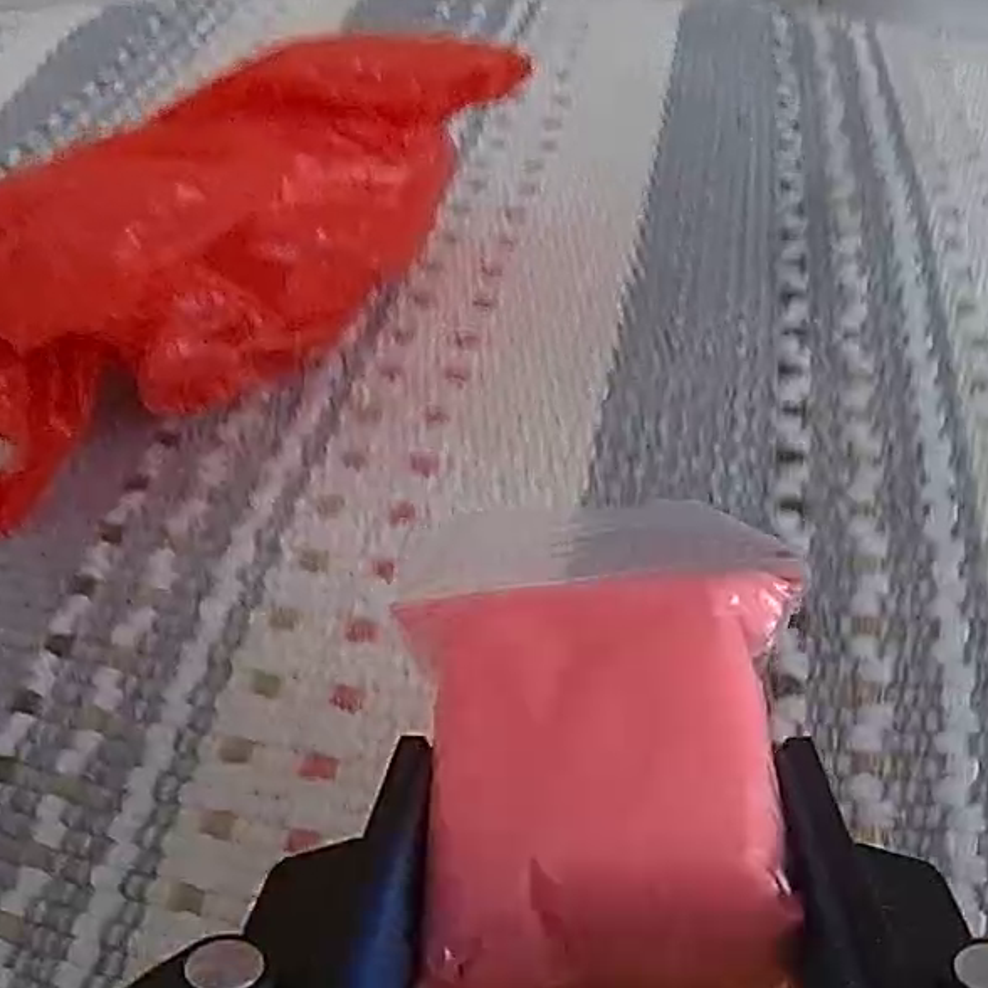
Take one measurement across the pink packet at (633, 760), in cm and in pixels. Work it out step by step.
Physical size ≈ 3.5 cm
Edges: (436, 773), (771, 752)
Size in the image = √((771 - 436)² + (773 - 752)²) = 336 px
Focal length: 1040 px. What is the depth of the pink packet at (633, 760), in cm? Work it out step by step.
Distance = focal length · physical size / size in the image = 1040 · 3.5 / 336 = 10.8 cm
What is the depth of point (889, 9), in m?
1.43
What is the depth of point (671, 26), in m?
0.34
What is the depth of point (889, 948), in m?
0.08
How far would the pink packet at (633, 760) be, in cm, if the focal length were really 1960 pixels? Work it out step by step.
Distance = focal length · physical size / size in the image = 1960 · 3.5 / 336 = 20.4 cm
